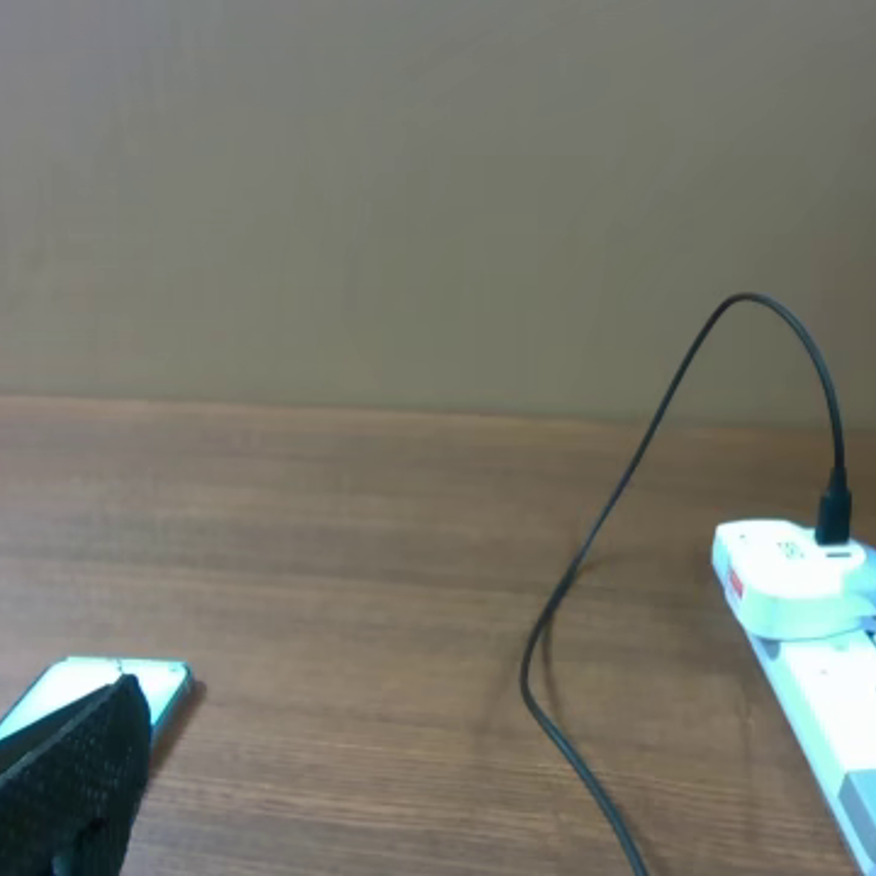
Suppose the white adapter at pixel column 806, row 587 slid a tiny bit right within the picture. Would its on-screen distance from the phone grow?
yes
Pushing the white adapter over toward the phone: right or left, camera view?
left
